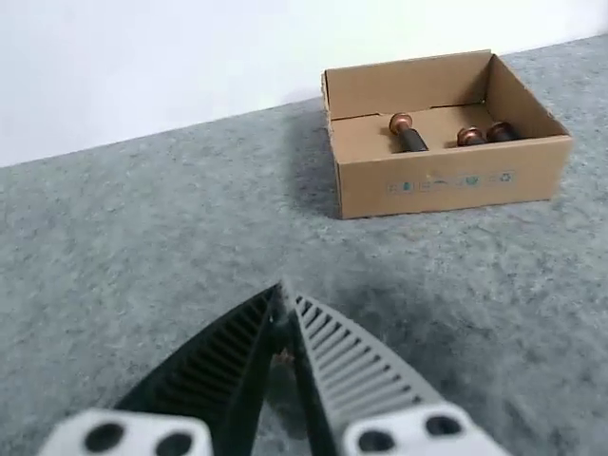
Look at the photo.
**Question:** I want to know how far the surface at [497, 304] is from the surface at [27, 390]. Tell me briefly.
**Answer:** Somewhere around 10.4 inches.

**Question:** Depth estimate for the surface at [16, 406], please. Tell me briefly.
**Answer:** I'd say 9.0 inches.

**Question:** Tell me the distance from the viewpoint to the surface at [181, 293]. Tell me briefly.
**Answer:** The depth is 10.8 inches.

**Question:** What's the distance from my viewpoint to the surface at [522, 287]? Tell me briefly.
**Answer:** 9.8 inches or so.

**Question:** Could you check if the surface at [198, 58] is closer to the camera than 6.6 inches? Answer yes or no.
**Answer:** No.

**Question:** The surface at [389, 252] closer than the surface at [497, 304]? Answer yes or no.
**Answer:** No.

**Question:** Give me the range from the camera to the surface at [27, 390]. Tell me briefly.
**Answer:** Around 9.2 inches.

